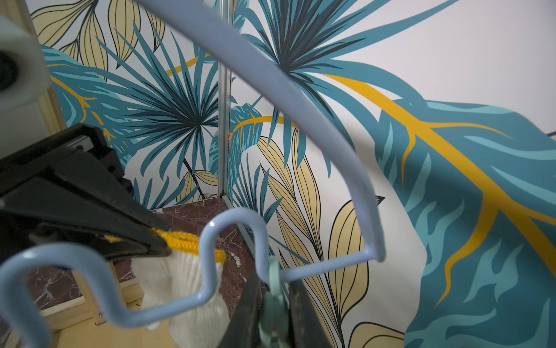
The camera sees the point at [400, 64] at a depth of 22.6 centimeters.
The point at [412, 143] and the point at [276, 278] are 22.3 centimeters apart.
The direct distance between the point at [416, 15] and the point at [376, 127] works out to 11.4 centimeters.
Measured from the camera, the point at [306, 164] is 37.8 centimeters away.
